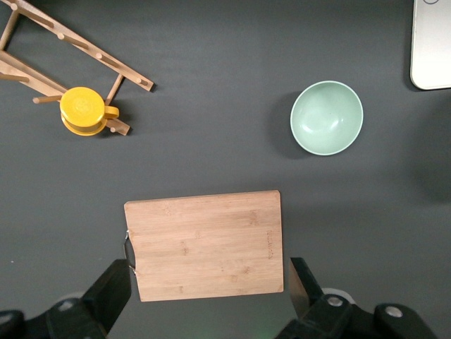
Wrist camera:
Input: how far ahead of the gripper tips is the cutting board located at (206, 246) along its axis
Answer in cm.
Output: 42.0
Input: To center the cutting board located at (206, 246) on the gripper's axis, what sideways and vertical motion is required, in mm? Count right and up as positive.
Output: -37, -137
